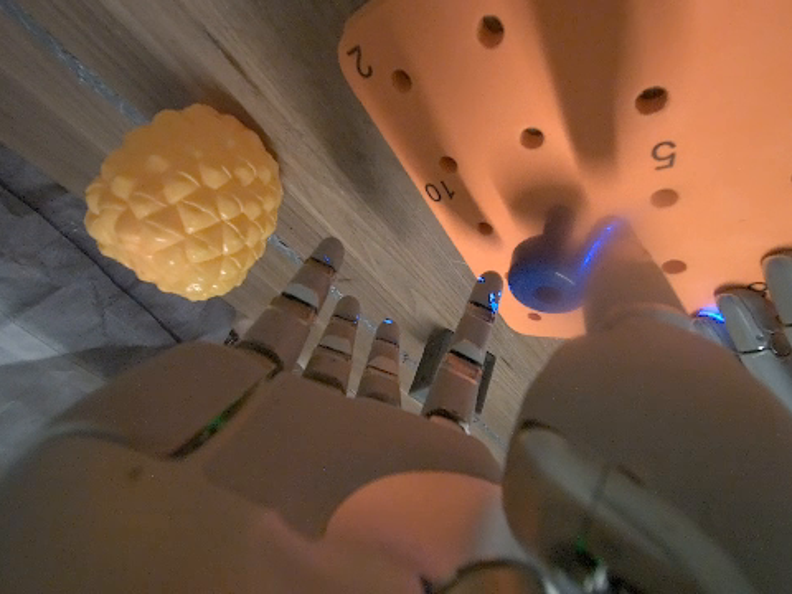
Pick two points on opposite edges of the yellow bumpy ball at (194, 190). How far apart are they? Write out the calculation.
Actual span ≈ 9.0 cm
Edges: (138, 275), (240, 122)
Span in pixels = √((240 - 138)² + (275 - 122)²) = 184 px
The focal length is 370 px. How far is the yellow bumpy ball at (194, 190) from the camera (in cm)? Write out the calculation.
Distance = focal length · actual span / span in pixels = 370 · 9.0 / 184 = 18.1 cm
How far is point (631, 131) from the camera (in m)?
0.12
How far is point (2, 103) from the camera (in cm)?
29.9
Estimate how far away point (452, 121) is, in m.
0.15
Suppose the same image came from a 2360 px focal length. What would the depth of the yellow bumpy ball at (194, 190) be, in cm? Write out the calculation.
Distance = focal length · actual span / span in pixels = 2360 · 9.0 / 184 = 115.4 cm
